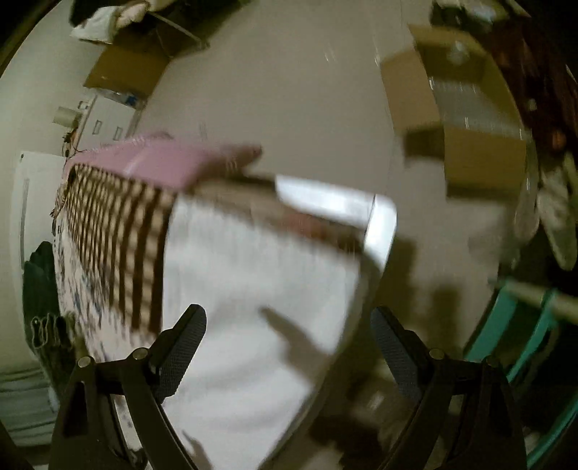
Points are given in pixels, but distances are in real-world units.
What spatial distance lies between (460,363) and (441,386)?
0.73 inches

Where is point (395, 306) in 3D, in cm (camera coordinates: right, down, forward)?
(26.6, 14.6, 49.2)

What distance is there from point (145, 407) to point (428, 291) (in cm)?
57.3

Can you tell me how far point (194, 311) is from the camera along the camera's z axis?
9.9 cm

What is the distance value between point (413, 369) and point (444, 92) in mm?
644

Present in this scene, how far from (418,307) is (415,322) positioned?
0.041 metres

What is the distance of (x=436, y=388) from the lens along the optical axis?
4.9 cm

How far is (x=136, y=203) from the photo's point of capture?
25.2cm

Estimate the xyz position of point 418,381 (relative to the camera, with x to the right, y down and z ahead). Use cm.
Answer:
(4.7, 4.8, 6.0)

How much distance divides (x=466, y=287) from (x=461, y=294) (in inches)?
0.94

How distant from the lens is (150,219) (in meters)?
0.242

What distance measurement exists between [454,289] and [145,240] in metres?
0.636

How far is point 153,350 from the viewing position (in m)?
0.070

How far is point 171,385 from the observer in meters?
0.067

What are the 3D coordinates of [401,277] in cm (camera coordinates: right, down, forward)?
(27.5, 7.2, 48.8)

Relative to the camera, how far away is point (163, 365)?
0.064 metres

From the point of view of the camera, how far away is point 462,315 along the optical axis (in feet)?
1.372

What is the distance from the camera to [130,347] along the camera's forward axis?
26.2 centimetres
